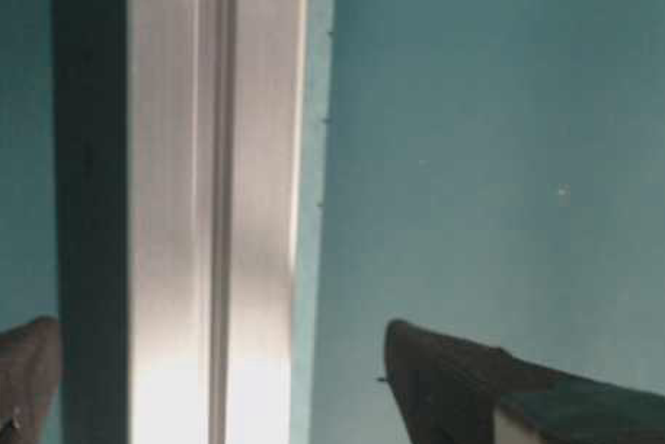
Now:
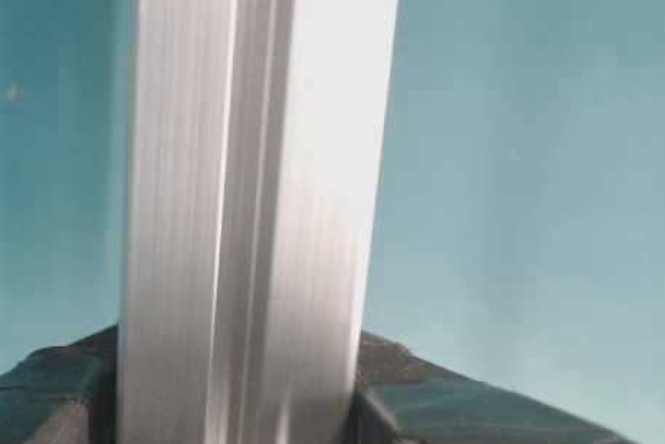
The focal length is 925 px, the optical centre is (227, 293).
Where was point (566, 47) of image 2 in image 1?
[617, 24]
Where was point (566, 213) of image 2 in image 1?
[628, 253]
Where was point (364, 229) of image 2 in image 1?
moved
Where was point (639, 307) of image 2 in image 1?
out of view
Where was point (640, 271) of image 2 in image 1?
out of view
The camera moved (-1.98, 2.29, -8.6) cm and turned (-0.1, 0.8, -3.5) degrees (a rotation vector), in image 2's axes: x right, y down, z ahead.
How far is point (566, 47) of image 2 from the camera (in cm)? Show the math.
In image 1: (617, 24)
Lens distortion: small
With the camera's turn undone = (617, 24) rotated by (0.1, -0.8, 3.5) degrees = (618, 48)
Disparity in x = 618 - 566 = 52 px
Pixels from centre = 618 - 227 = 391 px
Depth = (focal length * move right - pixels from centre * move ahead) / disparity = (925 * (-1.98) - 391 * (-8.6)) / 52 = (-1831.5 - (-3362.6)) / 52 = 1531.1 / 52 = 29.4 cm
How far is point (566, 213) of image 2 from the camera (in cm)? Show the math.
In image 1: (628, 253)
Lens distortion: small
With the camera's turn undone = (628, 253) rotated by (0.1, -0.8, 3.5) degrees = (615, 276)
Disparity in y = 276 - 213 = 63 px
Pixels from centre = 276 - 293 = -17 px
Depth = (focal length * move down - pixels from centre * move ahead) / disparity = (925 * 2.29 - (-17) * (-8.6)) / 63 = (2118.25 - 146.2) / 63 = 1972.05 / 63 = 31.3 cm
